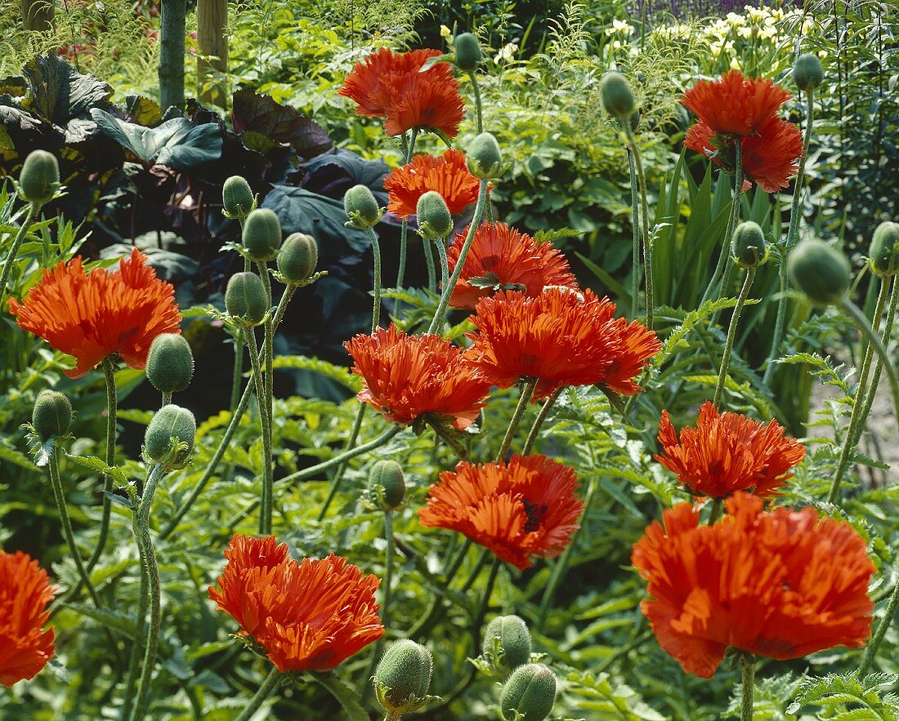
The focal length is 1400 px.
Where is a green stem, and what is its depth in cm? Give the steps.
Position in the image: (857, 400)
Opposite edges: (834, 501), (884, 278)
Span in pixels = √((884 - 834)² + (501 - 278)²) = 229 px
Physical span ≈ 16.3 cm
Depth = focal length · physical span / span in pixels = 1400 · 16.3 / 229 = 99.7 cm
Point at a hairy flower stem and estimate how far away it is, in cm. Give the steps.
Position in the image: (789, 243)
Opposite edges: (767, 384), (812, 92)
Span in pixels = √((812 - 767)² + (384 - 92)²) = 295 px
Physical span ≈ 26.0 cm
Depth = focal length · physical span / span in pixels = 1400 · 26.0 / 295 = 123.4 cm
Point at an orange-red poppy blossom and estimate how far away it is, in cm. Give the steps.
Position in the image: (753, 584)
Opposite edges: (640, 573), (866, 585)
Span in pixels = √((866 - 640)² + (585 - 573)²) = 226 px
Physical span ≈ 10.7 cm
Depth = focal length · physical span / span in pixels = 1400 · 10.7 / 226 = 66.3 cm
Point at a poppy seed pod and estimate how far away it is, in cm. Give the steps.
Position in the image: (404, 677)
Opposite edges: (395, 713), (413, 641)
Span in pixels = √((413 - 395)² + (713 - 641)²) = 74 px
Physical span ≈ 4.0 cm
Depth = focal length · physical span / span in pixels = 1400 · 4.0 / 74 = 75.7 cm
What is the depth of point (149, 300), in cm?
91.2
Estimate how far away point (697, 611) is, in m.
0.656
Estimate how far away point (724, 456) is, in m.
0.853
